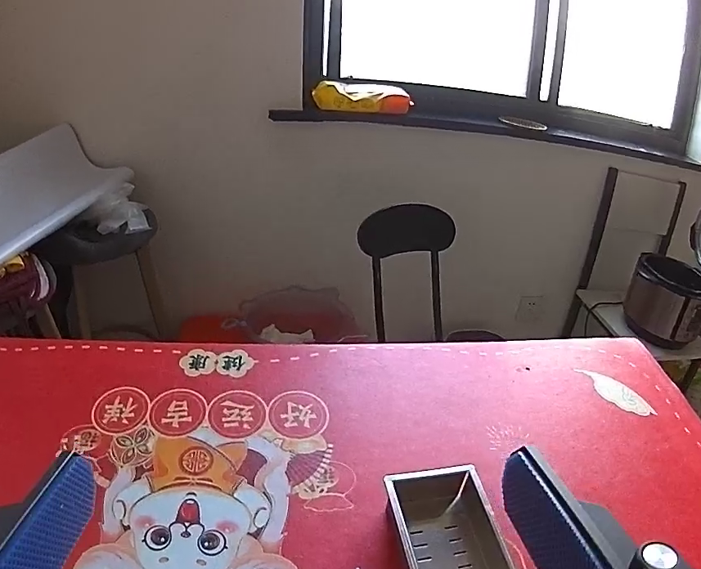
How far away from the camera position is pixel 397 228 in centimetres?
114.3

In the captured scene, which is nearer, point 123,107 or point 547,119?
point 123,107

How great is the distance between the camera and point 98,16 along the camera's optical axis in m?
1.036

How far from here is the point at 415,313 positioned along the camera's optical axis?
61.69 inches

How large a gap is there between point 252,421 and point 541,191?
1192 millimetres

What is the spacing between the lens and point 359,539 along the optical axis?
1.458 feet

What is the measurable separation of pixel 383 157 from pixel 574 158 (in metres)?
0.601

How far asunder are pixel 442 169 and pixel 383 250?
0.365 m

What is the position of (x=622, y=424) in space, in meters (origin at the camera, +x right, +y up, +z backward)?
(0.384, -0.187, -0.610)

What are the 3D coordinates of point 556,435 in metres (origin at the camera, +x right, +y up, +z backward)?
(0.268, -0.188, -0.588)

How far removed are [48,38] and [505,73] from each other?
51.12 inches

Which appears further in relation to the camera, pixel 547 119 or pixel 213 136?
pixel 547 119

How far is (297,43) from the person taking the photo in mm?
1164

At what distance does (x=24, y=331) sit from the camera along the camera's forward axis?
0.809 metres

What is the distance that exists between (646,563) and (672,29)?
1.974 metres

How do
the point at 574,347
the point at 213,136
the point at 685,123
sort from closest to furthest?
the point at 574,347 → the point at 213,136 → the point at 685,123

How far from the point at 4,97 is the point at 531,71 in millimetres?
1531

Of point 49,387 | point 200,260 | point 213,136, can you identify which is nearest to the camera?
point 49,387

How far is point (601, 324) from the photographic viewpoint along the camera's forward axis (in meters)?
1.477

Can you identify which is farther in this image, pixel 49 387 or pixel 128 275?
pixel 128 275

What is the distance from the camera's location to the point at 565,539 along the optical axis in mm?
84

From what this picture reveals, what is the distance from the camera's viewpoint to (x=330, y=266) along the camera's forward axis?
57.10 inches

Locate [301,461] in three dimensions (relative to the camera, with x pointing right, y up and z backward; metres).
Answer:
(-0.051, -0.194, -0.528)
